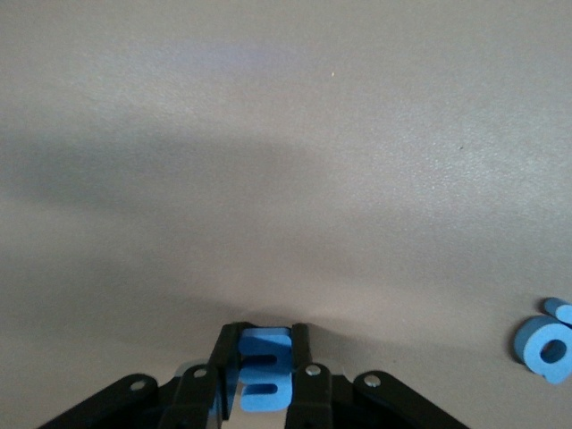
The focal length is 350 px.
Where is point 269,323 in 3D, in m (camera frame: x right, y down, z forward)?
(-0.009, 0.049, 0.159)

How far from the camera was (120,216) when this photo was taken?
0.15 metres

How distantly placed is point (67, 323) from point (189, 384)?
0.302 feet

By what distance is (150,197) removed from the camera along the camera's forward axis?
15.3 cm

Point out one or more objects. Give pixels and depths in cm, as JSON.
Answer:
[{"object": "blue letter", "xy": [264, 375], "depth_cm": 15.3}]

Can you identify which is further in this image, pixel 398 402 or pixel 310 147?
pixel 310 147

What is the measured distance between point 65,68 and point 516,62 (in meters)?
0.19

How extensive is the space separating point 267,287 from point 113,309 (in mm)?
74

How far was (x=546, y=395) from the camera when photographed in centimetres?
15.6

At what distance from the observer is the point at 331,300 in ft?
0.51

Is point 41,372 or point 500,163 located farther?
point 41,372

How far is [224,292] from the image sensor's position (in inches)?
6.21

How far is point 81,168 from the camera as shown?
0.15 metres

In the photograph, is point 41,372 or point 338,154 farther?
point 41,372

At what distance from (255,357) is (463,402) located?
9.9 centimetres

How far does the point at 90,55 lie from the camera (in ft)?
0.48

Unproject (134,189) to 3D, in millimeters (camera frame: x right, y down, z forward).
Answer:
(-68, -12, 153)

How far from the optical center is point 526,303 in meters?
0.15
